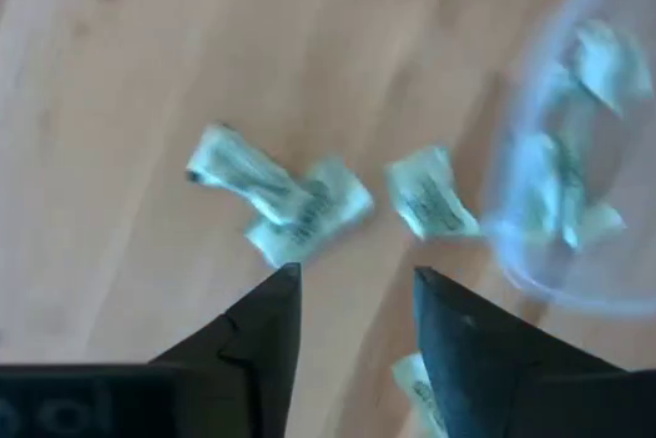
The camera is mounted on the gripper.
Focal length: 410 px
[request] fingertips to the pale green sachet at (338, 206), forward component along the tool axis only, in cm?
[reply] Approx. 9.7 centimetres.
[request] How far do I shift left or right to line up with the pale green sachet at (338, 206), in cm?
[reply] My estimate is 0.4 centimetres to the left.
